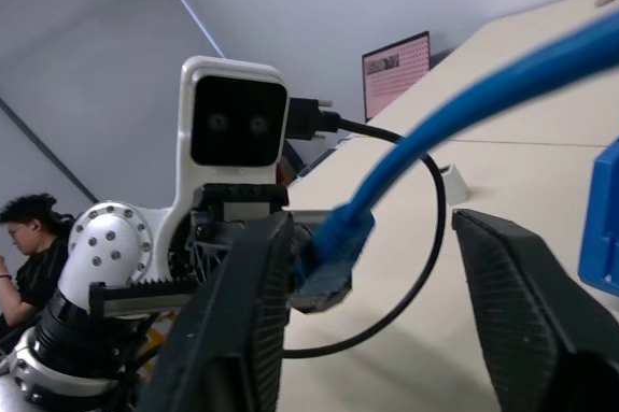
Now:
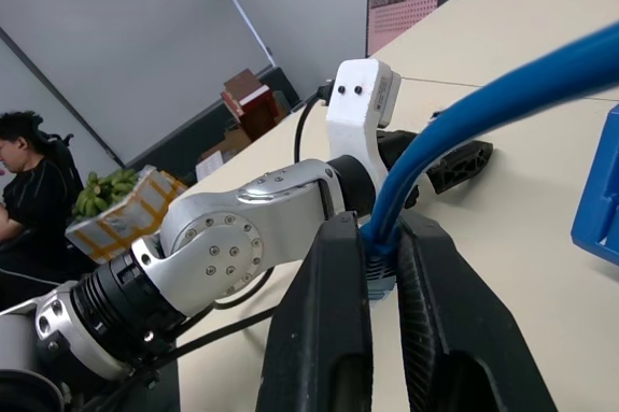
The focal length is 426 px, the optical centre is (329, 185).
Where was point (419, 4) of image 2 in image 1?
[412, 68]
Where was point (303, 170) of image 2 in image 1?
moved
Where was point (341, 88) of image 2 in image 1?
moved
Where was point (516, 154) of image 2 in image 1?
[519, 202]
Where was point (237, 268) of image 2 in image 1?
moved
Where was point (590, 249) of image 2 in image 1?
[597, 285]
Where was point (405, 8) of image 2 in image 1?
[399, 72]
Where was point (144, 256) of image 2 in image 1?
moved
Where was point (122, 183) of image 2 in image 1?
hidden
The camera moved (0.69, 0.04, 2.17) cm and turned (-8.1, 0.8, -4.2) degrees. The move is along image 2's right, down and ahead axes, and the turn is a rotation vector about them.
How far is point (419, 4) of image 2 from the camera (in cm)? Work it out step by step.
Same point in image 1: (412, 68)
Lens distortion: small
With the camera's turn undone = (412, 68) rotated by (8.1, -0.8, 4.2) degrees = (421, 7)
Disparity in y = 7 − 4 = 3 px, too small to triangulate
Depth by eye ≈ 94.4 cm
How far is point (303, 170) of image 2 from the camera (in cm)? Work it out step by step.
Same point in image 1: it moved, so can't triangulate
Depth by eye ≈ 26.1 cm
